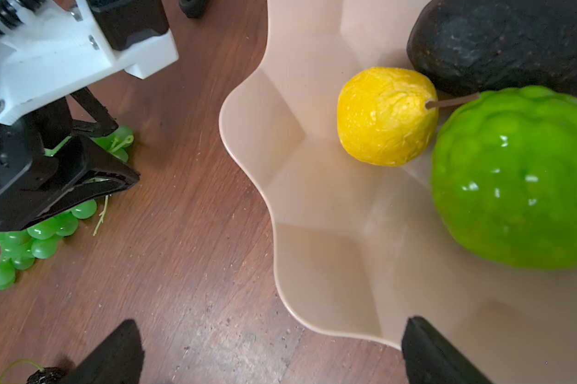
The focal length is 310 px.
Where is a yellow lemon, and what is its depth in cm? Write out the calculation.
Location: (386, 118)
Edge pixels: (337, 116), (437, 116)
Size in the image = 437 − 337 = 100 px
Actual size ≈ 5.0 cm
Depth = focal length × actual size ÷ size in the image = 310 × 5.0 ÷ 100 = 15.5 cm
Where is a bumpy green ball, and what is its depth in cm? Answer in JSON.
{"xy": [540, 180], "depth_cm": 11.1}
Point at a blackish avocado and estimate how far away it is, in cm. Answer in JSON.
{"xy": [503, 32], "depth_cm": 14.0}
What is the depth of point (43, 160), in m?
0.167
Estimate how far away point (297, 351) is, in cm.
20.4
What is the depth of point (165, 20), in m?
0.171
